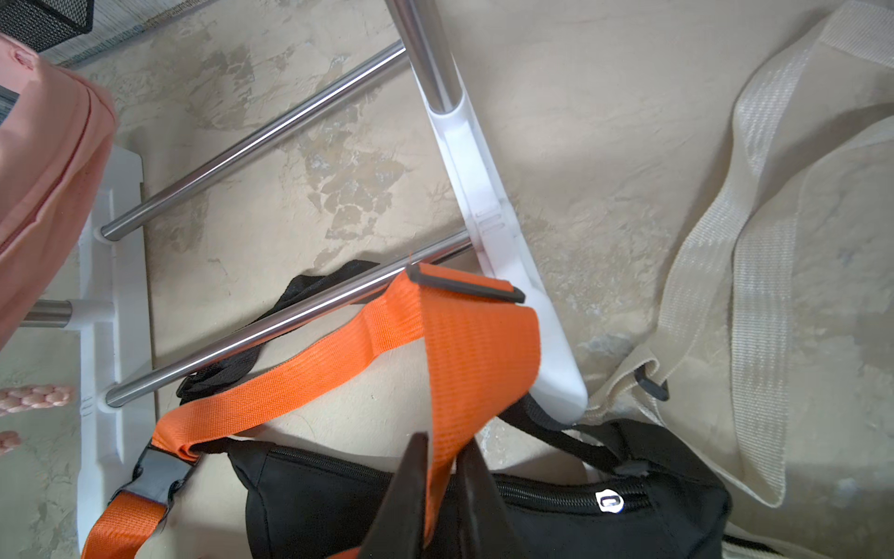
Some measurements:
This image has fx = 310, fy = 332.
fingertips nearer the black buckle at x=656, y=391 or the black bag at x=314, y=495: The black buckle.
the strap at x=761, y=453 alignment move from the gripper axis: Right by 7 inches, down by 3 inches.
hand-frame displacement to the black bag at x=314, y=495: Left by 4 inches, down by 6 inches, forward by 3 inches.
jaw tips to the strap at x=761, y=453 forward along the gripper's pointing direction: 2 inches.
